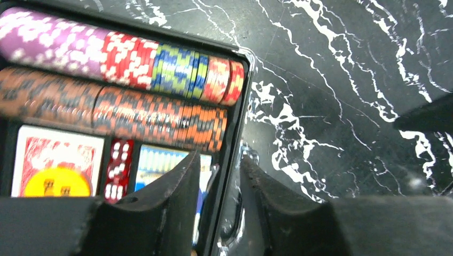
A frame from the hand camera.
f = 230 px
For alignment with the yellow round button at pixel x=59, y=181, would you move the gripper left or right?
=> Going by the photo, left.
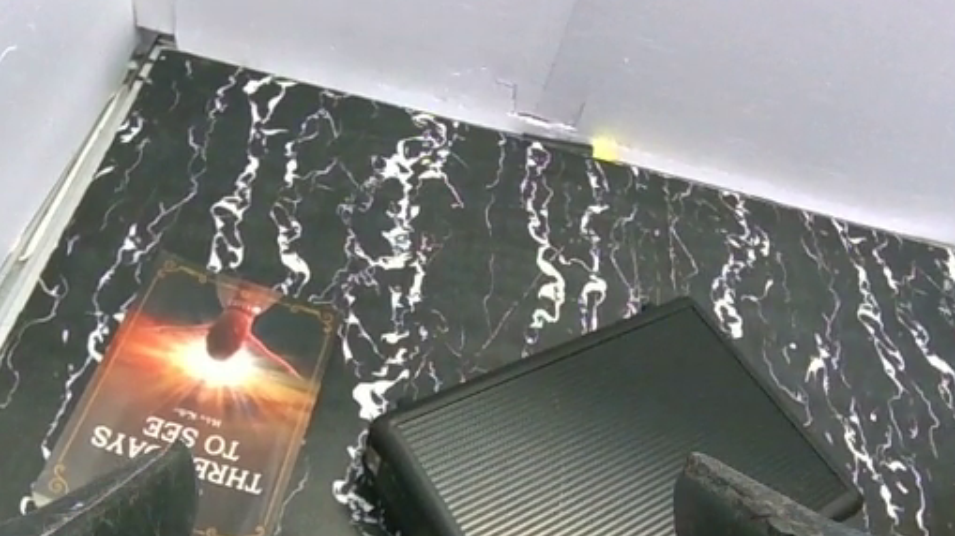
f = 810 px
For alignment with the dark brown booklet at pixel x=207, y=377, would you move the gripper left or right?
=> Going by the photo, left.
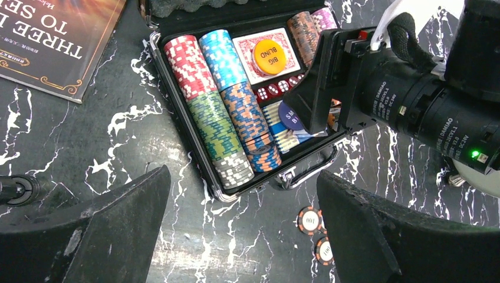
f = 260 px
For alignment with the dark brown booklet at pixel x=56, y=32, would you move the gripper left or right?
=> Going by the photo, left.
